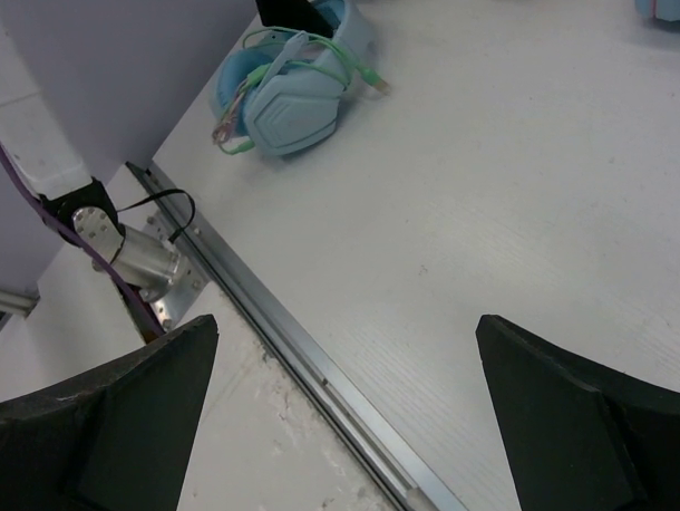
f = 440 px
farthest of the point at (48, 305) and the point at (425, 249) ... the point at (48, 305)
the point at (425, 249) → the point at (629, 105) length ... 0.196 m
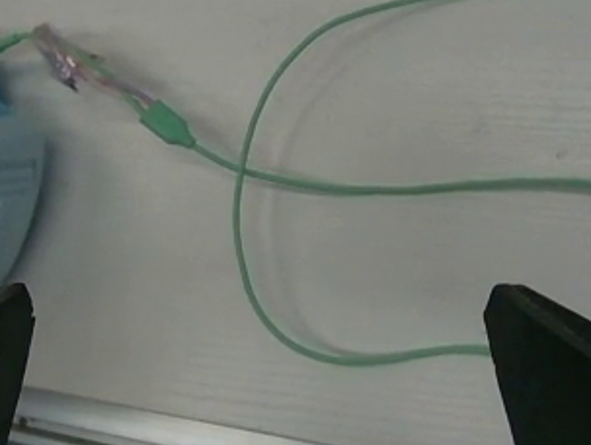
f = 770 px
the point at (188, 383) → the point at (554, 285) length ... 0.189 m
